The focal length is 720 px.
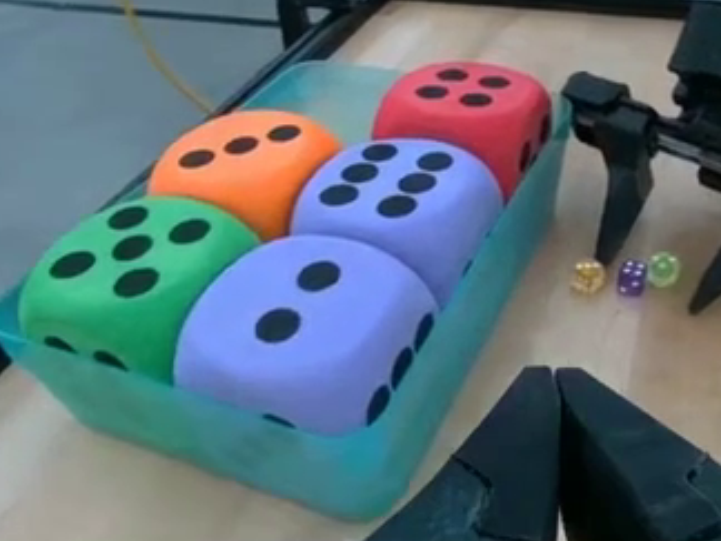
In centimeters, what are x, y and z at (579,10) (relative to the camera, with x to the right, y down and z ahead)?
(20.1, -24.0, 63.6)

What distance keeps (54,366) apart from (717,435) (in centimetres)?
26.8

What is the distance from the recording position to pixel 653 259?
368 millimetres

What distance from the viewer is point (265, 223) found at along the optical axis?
33.5 centimetres

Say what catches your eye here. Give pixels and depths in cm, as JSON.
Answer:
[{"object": "translucent green tray", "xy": [481, 339], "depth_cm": 34.7}]

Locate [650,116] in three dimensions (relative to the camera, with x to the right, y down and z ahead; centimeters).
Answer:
(15.4, -8.2, 36.4)

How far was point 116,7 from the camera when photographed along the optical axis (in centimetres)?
313.6

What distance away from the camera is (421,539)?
0.194ft

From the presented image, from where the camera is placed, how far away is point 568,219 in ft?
1.363

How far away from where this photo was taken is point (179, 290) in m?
0.292

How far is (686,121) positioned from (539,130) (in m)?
0.077

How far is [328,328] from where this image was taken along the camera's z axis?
0.262 meters

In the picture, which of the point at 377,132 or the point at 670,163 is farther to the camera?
the point at 670,163

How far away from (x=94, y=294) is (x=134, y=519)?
9.5 cm

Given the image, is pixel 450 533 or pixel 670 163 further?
pixel 670 163

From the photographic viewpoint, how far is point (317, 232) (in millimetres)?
310

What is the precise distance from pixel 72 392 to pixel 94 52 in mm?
2768

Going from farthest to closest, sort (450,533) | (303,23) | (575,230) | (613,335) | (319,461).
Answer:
1. (303,23)
2. (575,230)
3. (613,335)
4. (319,461)
5. (450,533)
